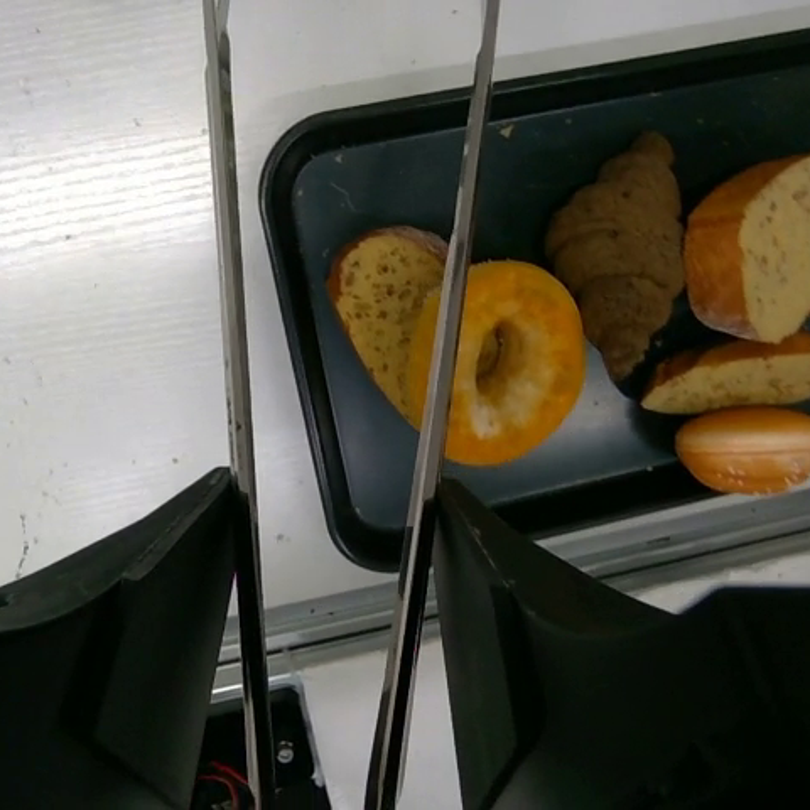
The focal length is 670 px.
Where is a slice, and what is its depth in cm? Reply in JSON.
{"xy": [770, 235], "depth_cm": 30.7}
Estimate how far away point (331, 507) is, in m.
0.356
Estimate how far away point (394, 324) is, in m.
0.325
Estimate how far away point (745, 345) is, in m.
0.343
